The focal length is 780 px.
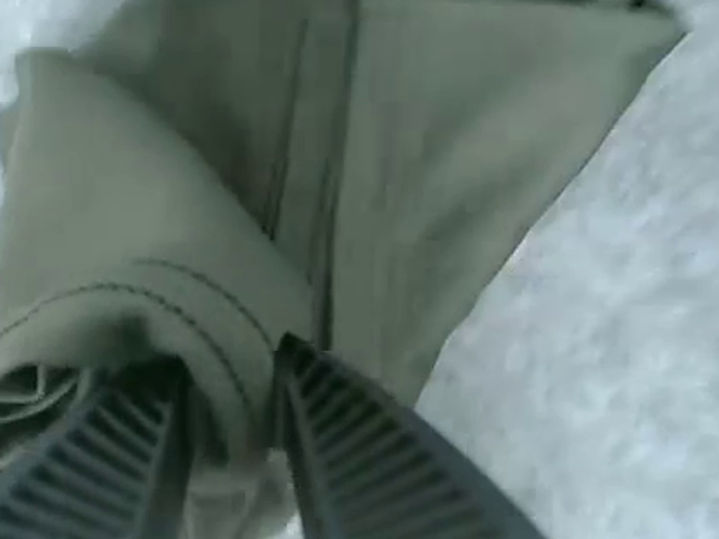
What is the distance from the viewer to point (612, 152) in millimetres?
223

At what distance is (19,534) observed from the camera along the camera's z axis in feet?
0.277

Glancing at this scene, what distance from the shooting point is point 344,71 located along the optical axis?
0.206m

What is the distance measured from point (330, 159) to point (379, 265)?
0.102 feet

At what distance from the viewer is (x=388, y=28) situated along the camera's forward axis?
202 mm

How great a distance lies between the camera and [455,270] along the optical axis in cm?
21.6

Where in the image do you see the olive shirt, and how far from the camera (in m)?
[426,144], 0.207 m

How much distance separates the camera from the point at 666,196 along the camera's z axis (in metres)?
0.231

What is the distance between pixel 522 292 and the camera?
23.7cm

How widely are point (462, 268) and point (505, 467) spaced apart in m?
0.074

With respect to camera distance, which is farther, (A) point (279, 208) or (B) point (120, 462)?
(A) point (279, 208)

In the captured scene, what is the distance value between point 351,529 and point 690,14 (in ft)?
0.589

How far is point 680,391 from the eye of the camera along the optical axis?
250 mm

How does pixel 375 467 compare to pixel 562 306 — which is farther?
pixel 562 306

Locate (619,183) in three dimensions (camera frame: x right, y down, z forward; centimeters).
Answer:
(7.2, -2.4, 22.8)

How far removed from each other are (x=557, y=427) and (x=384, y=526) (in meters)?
0.171

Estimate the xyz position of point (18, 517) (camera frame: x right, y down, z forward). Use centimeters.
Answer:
(-3.8, 2.7, 8.7)

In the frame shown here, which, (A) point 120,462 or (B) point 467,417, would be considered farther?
(B) point 467,417
